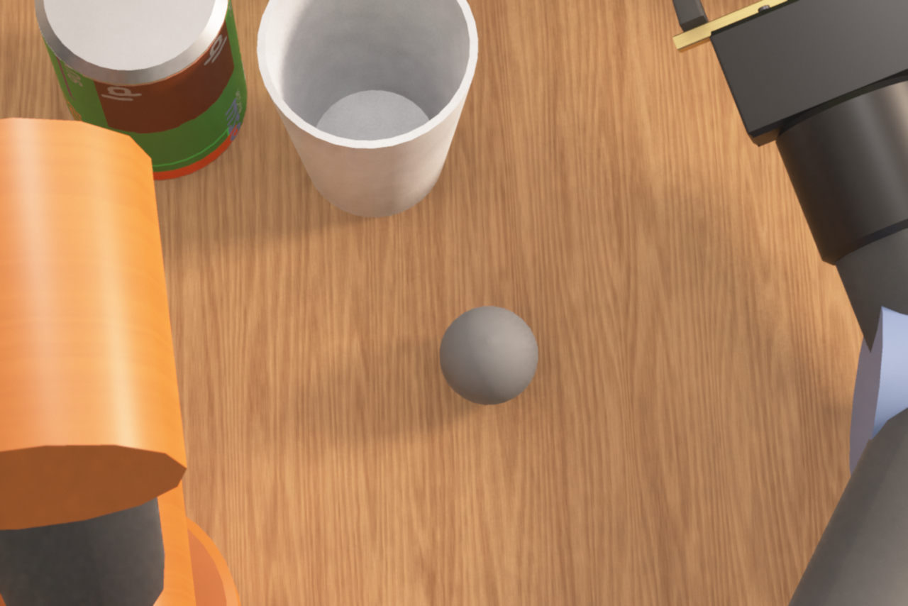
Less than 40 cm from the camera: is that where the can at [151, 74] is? No.
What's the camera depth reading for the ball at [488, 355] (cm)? About 100.0 cm.
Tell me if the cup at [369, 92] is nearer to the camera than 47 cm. No.
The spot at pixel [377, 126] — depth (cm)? About 106.8 cm.
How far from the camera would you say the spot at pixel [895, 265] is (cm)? About 96.9 cm.
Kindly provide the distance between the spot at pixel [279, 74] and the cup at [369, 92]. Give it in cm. About 8.5 cm.
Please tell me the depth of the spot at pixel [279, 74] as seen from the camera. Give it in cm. About 99.4 cm.
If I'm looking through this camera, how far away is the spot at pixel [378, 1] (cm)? About 100.9 cm.
